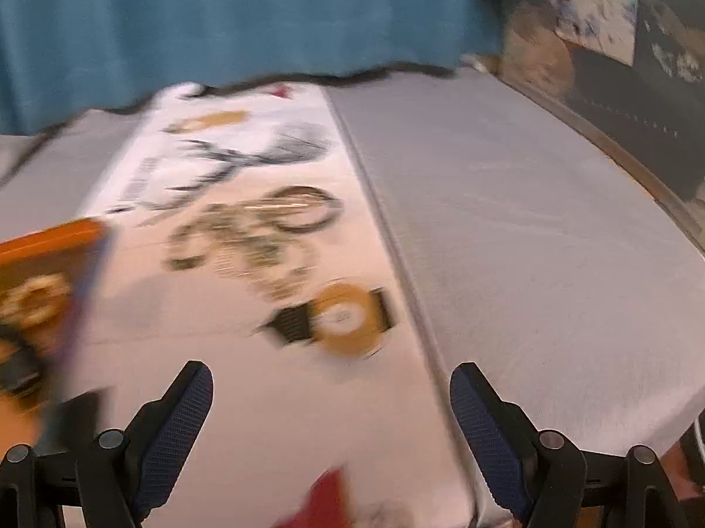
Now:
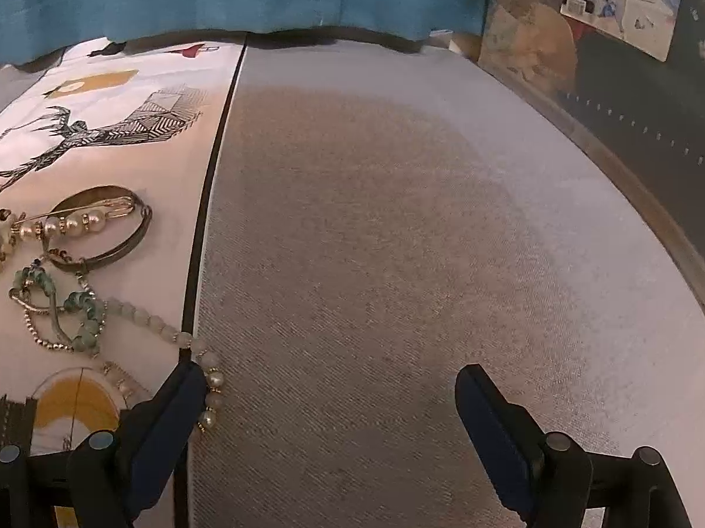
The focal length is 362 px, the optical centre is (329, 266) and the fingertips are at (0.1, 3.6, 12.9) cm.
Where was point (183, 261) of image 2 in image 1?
[374, 223]
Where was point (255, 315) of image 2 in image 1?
[427, 246]
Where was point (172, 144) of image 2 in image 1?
[323, 161]
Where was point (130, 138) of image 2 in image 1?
[285, 159]
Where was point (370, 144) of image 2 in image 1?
[450, 152]
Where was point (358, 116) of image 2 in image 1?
[435, 134]
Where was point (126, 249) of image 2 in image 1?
[332, 219]
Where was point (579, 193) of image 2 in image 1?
[586, 167]
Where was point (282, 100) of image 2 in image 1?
[382, 128]
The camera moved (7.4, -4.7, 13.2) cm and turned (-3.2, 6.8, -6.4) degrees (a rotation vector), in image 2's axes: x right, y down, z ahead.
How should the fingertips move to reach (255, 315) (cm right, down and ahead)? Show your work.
In image 1: (427, 246)
Lens distortion: small
With the camera's turn undone = (427, 246) rotated by (3.2, -6.8, 6.4) degrees = (385, 235)
Shift in x = 385 - 255 = 130 px
Pixels from centre = 385 - 329 = 56 px
Depth = (focal length * move right - pixels from centre * move ahead) / shift = (362 * 7.4 - 56 * 13.2) / 130 = (2678.8 - 739.2) / 130 = 1939.6 / 130 = 14.9 cm
Right of the camera = (x - centre x) * depth / focal length = (255 - 329) * 14.9 / 362 = -3.0 cm
Down from the camera = (y - centre y) * depth / focal length = (315 - 266) * 14.9 / 362 = 2.0 cm
From the fingertips = (right, down, depth) - fingertips = (-3.0, 2.0, 14.9) - (0.1, 3.6, 12.9) = (-3.1, -1.6, 2.0) cm
Between the fingers? no
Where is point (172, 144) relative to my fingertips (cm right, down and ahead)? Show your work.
In image 1: (323, 161)
Lens distortion: too large to triangulate
Depth by eye ≈ 22.6 cm
Right of the camera ≈ -11.0 cm
Down from the camera ≈ -8.5 cm
From the fingertips = (right, down, depth) - fingertips = (-11.0, -8.5, 22.6) - (0.1, 3.6, 12.9) = (-11.1, -12.1, 9.7) cm
Between the fingers? no
